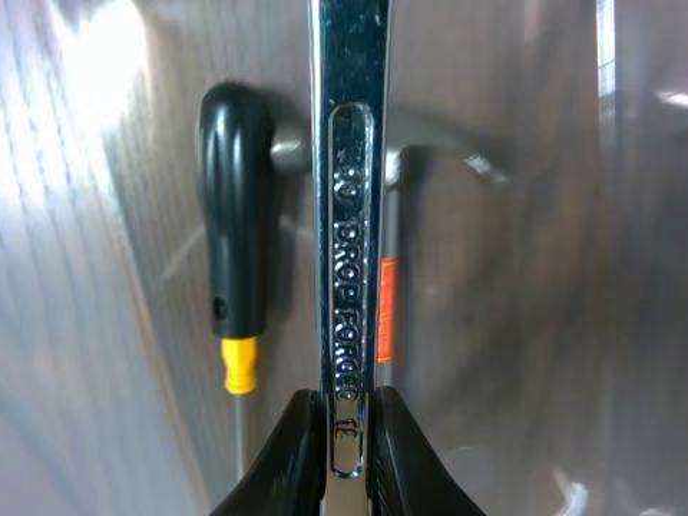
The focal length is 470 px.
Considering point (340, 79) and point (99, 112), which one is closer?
point (340, 79)

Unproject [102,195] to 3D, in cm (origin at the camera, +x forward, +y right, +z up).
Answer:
(15.5, -8.1, 2.1)

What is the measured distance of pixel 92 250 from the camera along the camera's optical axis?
0.528 ft

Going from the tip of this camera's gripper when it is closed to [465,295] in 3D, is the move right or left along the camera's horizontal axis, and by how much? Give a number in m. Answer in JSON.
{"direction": "right", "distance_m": 0.044}

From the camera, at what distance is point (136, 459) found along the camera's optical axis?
188 millimetres

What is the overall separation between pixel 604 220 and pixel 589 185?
13mm

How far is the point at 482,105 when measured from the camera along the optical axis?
14.4 cm

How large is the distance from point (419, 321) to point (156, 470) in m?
0.125

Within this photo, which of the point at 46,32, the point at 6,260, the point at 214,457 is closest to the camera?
the point at 46,32

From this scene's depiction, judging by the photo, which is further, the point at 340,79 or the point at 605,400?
the point at 605,400

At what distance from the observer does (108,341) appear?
0.563 feet

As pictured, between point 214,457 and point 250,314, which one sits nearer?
point 250,314

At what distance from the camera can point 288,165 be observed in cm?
15.0

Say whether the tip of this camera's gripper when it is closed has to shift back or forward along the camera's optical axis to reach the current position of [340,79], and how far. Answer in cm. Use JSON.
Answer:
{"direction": "back", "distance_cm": 3.3}

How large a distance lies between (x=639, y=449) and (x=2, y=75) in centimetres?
26.4

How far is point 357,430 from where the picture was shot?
0.281 ft

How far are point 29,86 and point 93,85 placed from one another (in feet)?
0.069

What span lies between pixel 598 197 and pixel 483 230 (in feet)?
0.125

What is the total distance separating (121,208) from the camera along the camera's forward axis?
156 millimetres

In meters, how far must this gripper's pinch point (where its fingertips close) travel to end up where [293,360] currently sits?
0.080

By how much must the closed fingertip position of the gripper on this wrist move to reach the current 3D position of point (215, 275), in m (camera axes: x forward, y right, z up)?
(0.054, -0.040, 0.029)

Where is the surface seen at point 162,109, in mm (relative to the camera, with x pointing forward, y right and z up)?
(146, -58, 47)

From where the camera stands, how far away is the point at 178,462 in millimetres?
188

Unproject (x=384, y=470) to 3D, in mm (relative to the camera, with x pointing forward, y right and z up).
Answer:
(70, 6, -32)

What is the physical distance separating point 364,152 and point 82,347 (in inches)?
6.09

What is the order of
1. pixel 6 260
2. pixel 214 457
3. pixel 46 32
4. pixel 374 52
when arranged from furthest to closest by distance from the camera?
pixel 214 457 → pixel 6 260 → pixel 46 32 → pixel 374 52

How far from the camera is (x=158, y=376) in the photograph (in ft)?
0.578
